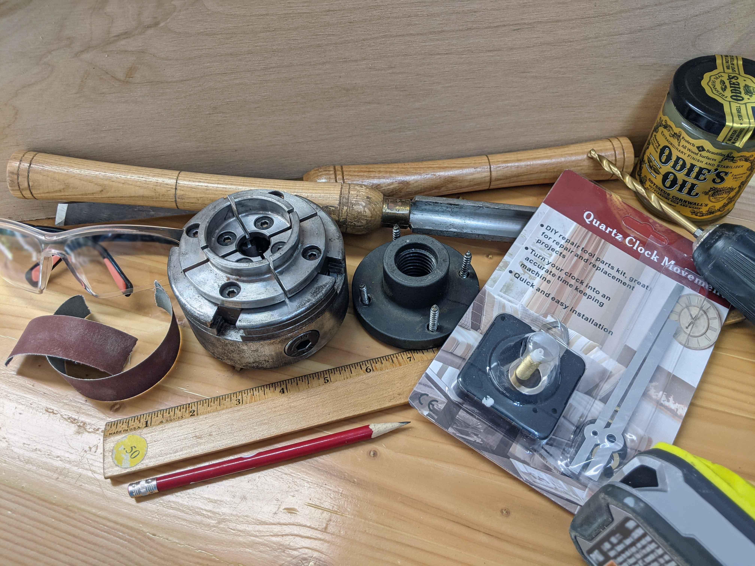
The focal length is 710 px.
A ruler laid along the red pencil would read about 6 in.
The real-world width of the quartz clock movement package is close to 5 in.
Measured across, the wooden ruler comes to 1 in.
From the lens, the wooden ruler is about 15 in away.
